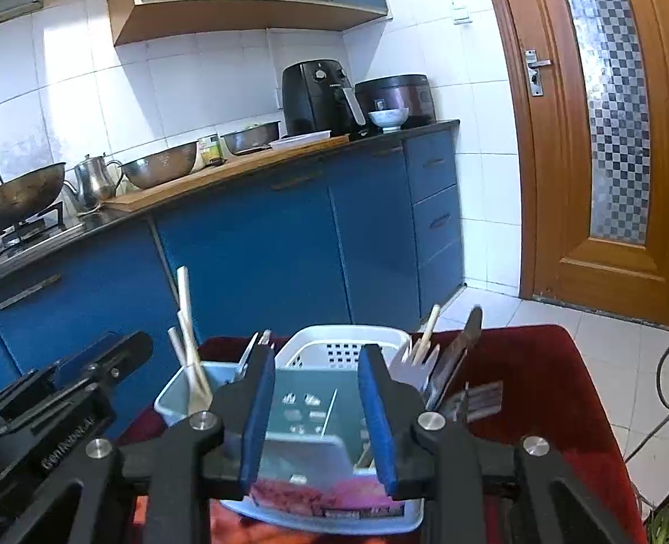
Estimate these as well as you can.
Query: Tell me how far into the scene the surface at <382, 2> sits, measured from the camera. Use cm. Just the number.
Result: 123.6
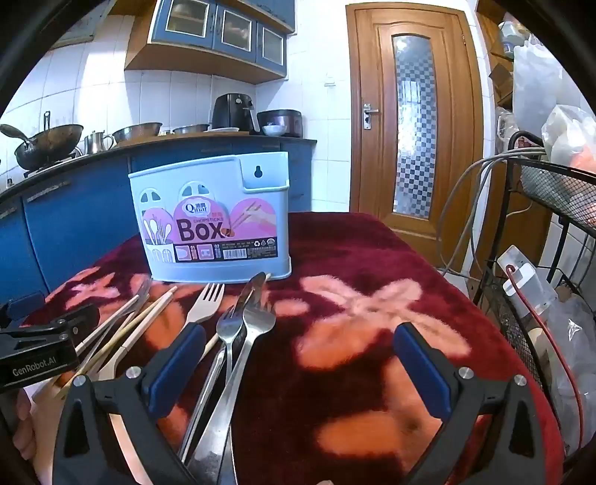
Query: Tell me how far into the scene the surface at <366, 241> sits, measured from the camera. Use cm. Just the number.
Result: 36.5
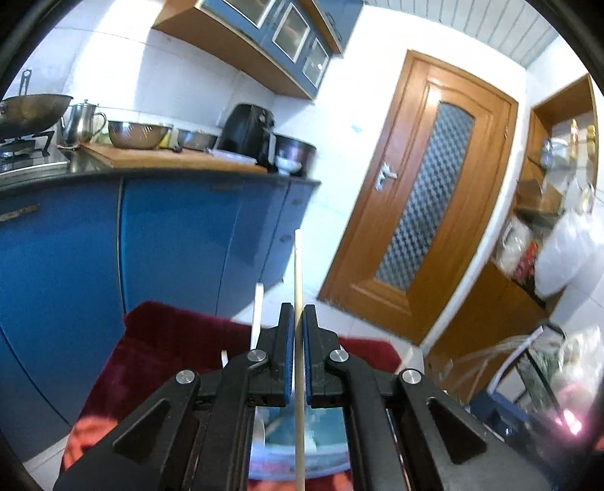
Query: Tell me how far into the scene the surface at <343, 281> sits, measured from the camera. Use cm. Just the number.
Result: 158.6
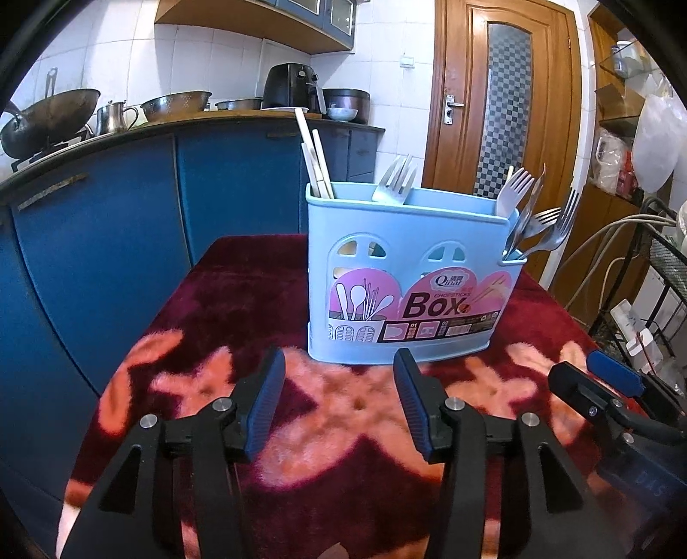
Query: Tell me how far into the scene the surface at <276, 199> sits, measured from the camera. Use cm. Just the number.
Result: 79.1
